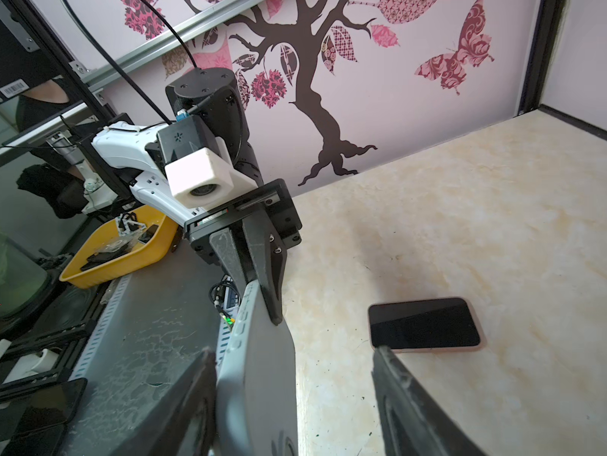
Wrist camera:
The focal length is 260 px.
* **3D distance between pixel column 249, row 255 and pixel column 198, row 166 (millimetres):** 89
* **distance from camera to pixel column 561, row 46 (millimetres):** 586
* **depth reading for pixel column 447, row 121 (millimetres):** 718
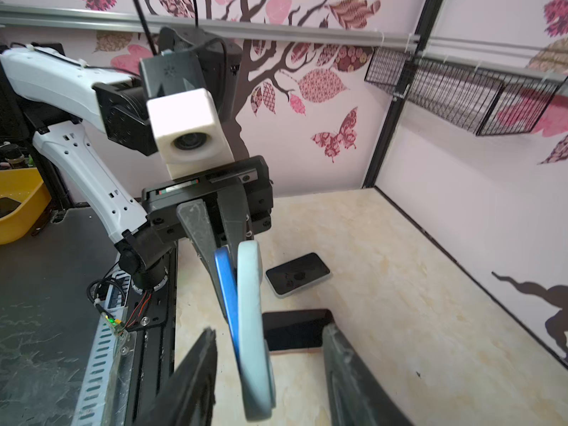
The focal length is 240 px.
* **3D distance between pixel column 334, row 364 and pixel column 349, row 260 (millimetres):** 576
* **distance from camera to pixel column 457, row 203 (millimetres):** 696
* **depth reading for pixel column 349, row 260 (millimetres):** 635
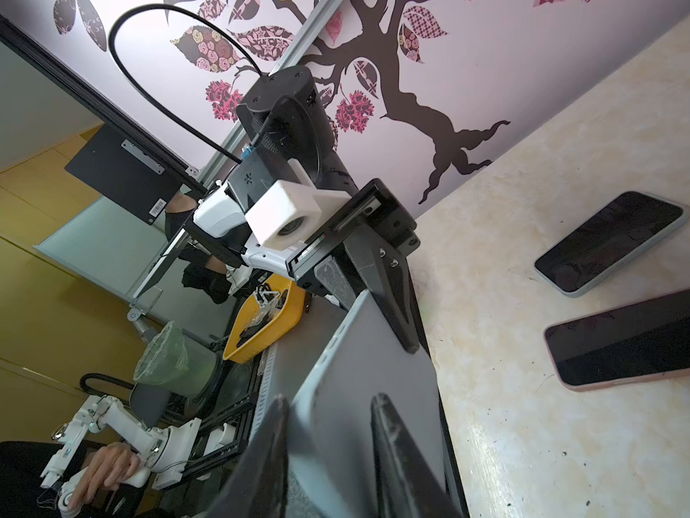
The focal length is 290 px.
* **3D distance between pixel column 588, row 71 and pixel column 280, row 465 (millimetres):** 833
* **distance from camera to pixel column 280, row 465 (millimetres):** 76
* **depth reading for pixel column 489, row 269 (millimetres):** 499
